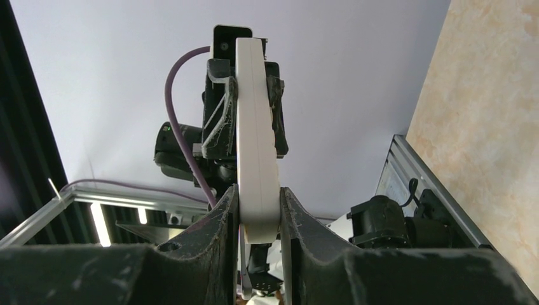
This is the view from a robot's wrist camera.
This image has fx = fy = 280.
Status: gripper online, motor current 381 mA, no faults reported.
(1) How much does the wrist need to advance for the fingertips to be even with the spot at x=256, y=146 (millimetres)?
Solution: 16
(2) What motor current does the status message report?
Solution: 381 mA
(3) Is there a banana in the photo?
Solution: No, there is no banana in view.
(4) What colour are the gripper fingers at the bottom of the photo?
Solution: The gripper fingers are black.
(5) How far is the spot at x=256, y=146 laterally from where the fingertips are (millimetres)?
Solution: left by 3
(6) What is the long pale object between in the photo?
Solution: Two dark gripper fingers
